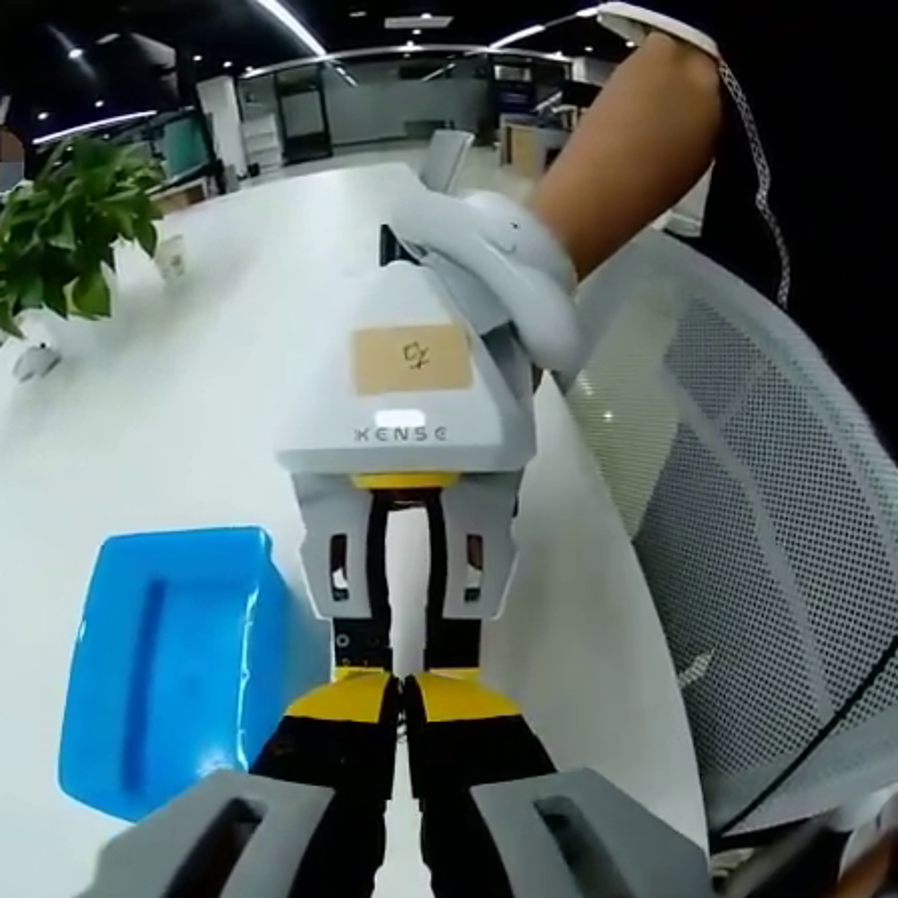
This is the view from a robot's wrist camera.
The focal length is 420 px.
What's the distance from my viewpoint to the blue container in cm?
roughly 20.6 centimeters
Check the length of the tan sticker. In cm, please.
roughly 2.4 centimeters
